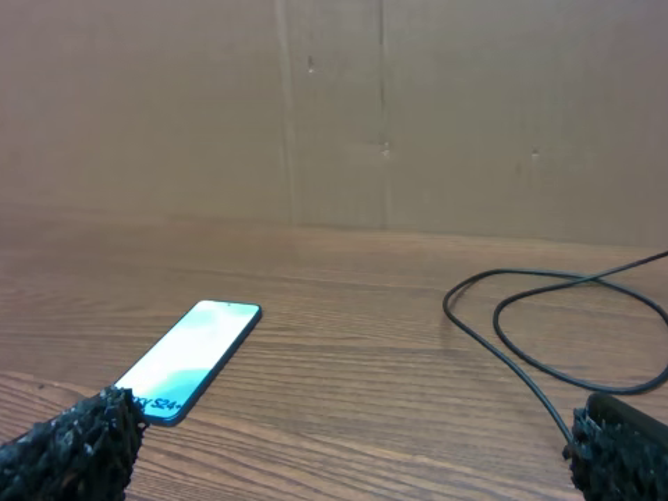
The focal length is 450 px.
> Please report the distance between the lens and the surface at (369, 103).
0.591 metres.
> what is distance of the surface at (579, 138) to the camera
0.519 metres.
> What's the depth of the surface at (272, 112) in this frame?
0.643 metres.
